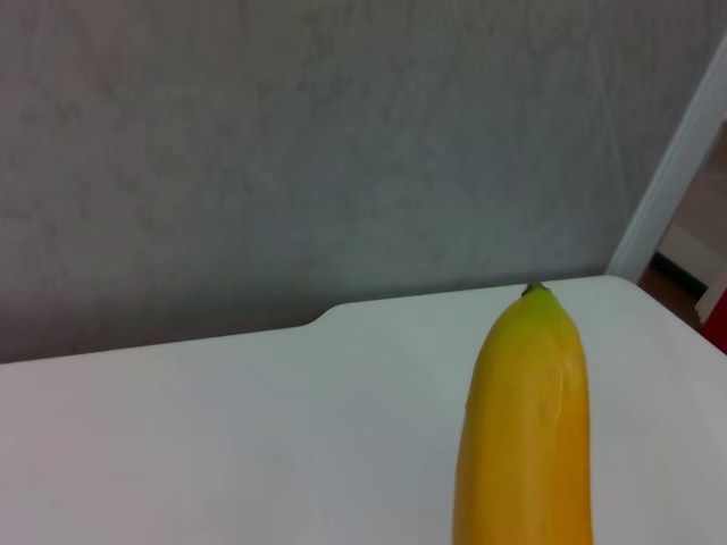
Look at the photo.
The scene depth at the spot at (x=499, y=275) is 702 mm.
The distance from the camera to the spot at (x=387, y=77) comes out to 505 mm.
The depth of the spot at (x=345, y=278) is 616 mm.
